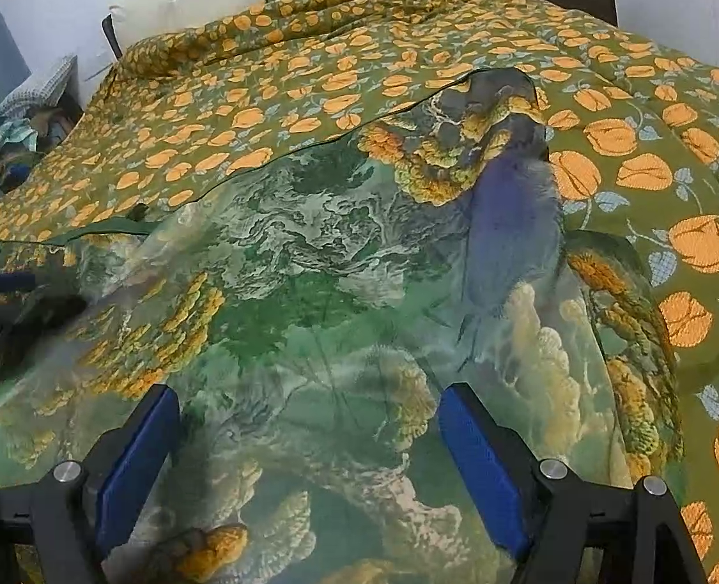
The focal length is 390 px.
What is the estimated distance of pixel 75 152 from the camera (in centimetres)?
86.9

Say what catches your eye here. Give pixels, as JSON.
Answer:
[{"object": "orange-flowered quilt", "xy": [685, 241]}, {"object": "garment", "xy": [301, 280]}]

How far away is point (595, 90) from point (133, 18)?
1.896 metres

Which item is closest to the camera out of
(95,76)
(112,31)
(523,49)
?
(523,49)

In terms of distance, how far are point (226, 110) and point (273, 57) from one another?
45.2 cm

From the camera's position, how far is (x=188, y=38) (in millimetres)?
987

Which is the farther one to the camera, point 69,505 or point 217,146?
point 217,146

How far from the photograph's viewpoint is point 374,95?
0.414 metres

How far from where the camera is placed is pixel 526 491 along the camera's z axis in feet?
0.230

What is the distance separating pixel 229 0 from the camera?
1188 mm

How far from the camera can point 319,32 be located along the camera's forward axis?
0.948 meters

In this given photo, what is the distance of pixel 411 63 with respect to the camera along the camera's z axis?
1.587 feet

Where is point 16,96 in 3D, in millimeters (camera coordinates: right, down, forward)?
(-1833, -1098, 1342)

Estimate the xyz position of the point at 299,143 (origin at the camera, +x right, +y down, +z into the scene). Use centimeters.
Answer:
(-5.7, -14.8, 37.1)

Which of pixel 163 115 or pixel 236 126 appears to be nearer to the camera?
pixel 236 126

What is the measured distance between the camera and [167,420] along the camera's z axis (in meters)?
0.097

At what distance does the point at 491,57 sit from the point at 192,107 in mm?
589

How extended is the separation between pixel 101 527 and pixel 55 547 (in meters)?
0.012
